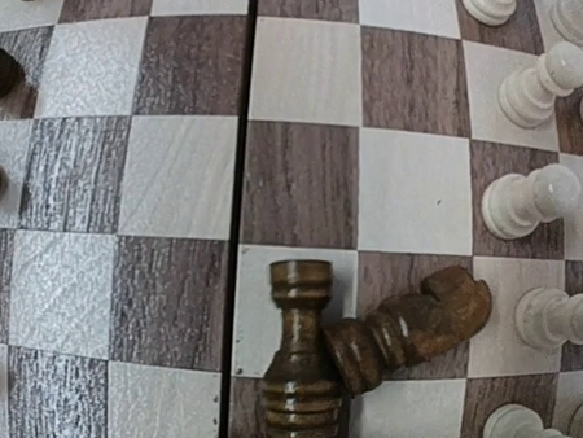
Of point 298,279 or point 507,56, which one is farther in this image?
point 507,56

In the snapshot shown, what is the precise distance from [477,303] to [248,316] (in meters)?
0.051

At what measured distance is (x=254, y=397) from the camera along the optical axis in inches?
3.78

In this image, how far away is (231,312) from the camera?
0.099 m

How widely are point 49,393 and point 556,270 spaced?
0.137 m

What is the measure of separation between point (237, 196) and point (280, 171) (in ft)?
0.038

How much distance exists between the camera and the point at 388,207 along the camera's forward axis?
10.5 centimetres

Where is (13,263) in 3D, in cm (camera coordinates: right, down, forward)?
(-7.2, 1.1, 9.8)

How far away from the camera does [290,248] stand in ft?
0.334

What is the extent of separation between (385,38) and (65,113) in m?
0.088

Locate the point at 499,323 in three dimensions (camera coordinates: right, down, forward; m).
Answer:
(0.053, 0.026, 0.102)

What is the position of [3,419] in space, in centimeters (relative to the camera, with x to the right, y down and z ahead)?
(-7.6, 5.3, 9.2)

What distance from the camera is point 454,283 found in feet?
0.296

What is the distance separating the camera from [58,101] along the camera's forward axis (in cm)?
10.5

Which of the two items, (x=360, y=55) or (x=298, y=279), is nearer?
(x=298, y=279)

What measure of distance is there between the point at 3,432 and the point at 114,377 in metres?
0.040

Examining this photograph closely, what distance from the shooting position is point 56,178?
10.2cm

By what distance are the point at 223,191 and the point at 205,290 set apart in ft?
0.078

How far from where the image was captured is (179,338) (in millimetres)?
97

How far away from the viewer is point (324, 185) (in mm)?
105
